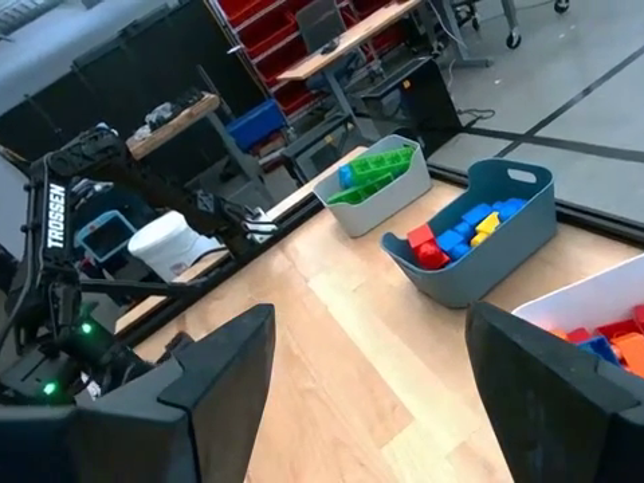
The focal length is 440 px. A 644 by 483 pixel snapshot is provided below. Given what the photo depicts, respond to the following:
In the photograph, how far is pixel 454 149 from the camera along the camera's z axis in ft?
9.374

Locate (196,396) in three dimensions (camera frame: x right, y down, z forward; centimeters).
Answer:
(-1.7, 2.2, 6.1)

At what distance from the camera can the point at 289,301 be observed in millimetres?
716

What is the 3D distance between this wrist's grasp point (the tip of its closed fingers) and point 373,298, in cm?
51.1

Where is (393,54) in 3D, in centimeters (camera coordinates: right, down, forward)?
(83.4, -216.7, 501.7)

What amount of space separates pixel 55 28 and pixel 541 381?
528.7 centimetres

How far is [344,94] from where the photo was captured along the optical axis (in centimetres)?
360.7

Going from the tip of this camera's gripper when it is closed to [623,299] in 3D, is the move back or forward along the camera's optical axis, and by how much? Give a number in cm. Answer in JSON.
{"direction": "forward", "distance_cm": 25.7}

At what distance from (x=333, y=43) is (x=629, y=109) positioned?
2.224 metres

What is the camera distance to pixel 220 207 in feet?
2.898

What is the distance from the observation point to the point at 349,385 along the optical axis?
508 millimetres

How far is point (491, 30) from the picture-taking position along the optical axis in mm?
4406

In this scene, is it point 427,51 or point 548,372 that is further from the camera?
point 427,51

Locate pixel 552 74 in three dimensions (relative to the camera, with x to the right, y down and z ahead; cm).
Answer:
(159.4, -115.7, 296.4)

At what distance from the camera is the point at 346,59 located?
3.951 meters

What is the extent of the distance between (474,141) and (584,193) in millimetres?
998

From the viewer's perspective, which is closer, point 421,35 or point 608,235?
point 608,235

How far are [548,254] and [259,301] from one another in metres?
0.465

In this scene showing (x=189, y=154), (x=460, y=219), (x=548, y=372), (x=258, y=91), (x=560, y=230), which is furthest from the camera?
(x=258, y=91)

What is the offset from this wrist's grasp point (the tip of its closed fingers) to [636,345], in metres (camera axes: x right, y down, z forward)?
(0.240, 0.064, 0.232)

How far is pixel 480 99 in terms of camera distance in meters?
3.226

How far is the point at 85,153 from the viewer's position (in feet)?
2.102

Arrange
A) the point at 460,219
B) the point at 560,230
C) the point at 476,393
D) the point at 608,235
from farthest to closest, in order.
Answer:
the point at 460,219 > the point at 560,230 > the point at 608,235 > the point at 476,393

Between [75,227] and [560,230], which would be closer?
[560,230]

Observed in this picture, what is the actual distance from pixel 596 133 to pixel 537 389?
2.620 m

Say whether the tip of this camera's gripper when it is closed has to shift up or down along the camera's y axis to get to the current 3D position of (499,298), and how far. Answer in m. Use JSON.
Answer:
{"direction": "down", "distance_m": 0.046}

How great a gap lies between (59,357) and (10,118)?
4.587m
